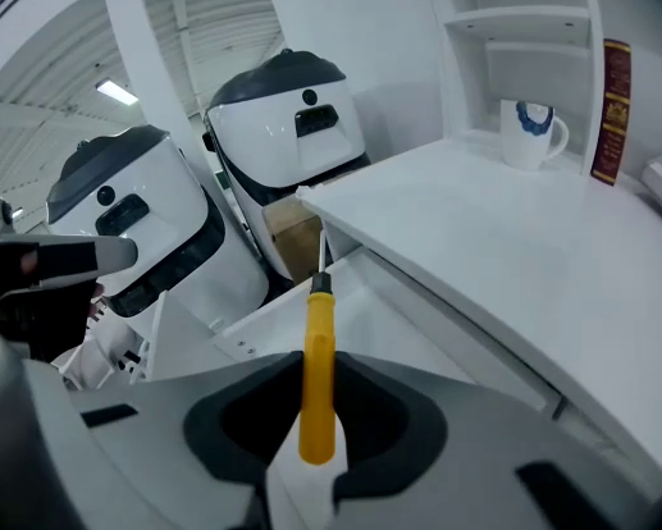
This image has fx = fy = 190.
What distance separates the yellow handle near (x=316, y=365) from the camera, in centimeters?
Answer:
10.6
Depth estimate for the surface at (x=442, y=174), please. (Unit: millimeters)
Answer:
223
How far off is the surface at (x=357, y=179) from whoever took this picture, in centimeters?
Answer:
26.6
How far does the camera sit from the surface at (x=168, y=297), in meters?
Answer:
0.214
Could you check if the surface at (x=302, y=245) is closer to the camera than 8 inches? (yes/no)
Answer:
no
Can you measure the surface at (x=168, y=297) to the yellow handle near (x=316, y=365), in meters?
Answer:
0.240
